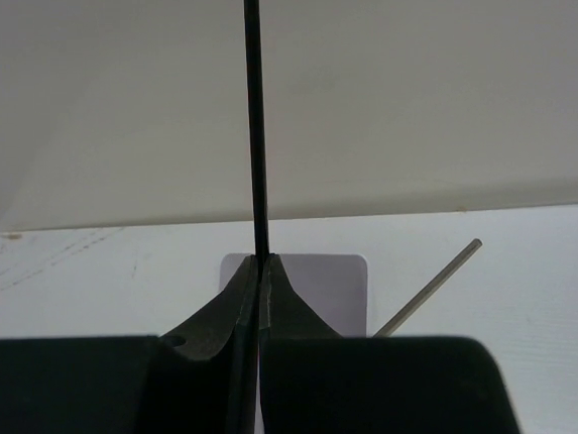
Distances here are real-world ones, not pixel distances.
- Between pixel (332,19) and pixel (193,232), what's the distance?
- Estimated: 11.2 inches.
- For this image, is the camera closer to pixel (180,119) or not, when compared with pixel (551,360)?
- Nope.
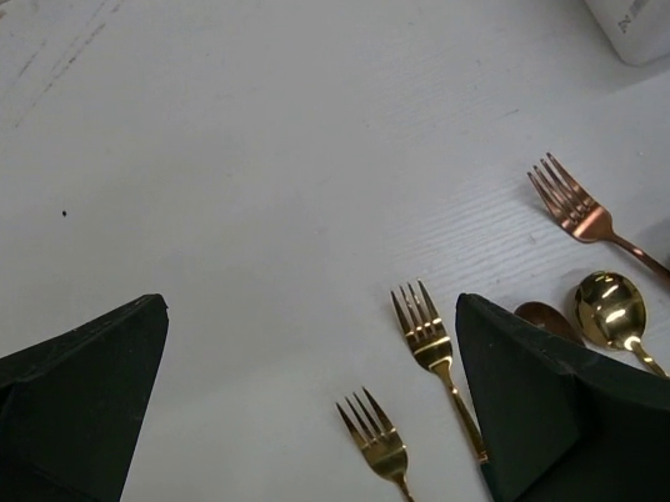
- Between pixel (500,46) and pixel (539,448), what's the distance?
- Estimated: 12.3 inches.
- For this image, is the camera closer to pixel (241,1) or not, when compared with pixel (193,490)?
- Nope.
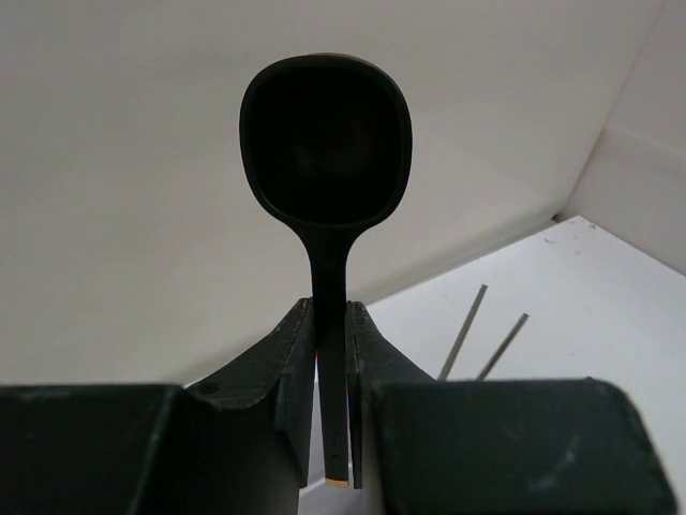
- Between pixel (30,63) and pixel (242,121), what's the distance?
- Estimated: 6.6 inches.
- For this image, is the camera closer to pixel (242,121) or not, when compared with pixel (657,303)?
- Yep.
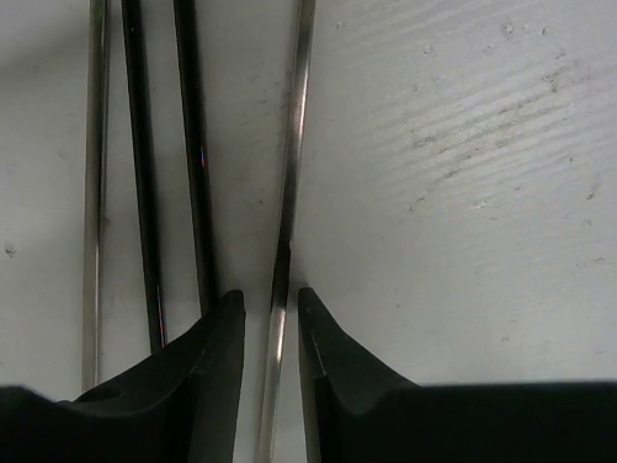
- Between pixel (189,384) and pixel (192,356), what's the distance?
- Estimated: 0.5 inches.
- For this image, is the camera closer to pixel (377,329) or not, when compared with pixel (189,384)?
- Nope.
